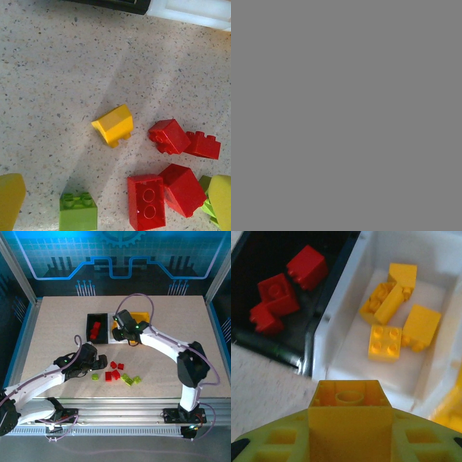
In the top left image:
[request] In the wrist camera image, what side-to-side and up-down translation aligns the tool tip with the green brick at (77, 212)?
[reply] left 0.032 metres, down 0.069 metres
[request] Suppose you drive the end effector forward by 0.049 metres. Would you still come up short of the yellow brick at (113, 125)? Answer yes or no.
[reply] yes
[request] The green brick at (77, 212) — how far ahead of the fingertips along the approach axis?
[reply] 0.033 metres
